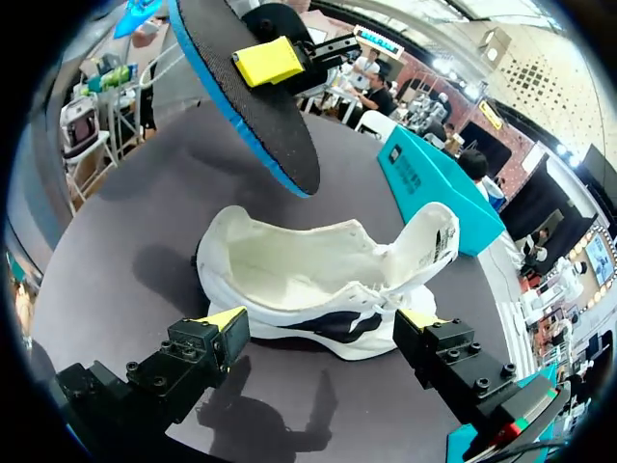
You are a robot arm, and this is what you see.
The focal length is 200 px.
If I'm looking through this camera, how far away is point (431, 80) (cm)?

397.5 cm.

Estimate the distance between the camera and point (231, 385). Use cm.

14.4 cm.

please estimate depth for point (190, 243)
Use cm.

22.1 cm.

Estimate the camera's range to point (304, 180). Use cm.

10.5 cm.

camera distance: point (404, 314) less than point (400, 186)? Reply YES or NO.

YES.

camera to point (283, 249) distance pls
Use cm.

18.3 cm.

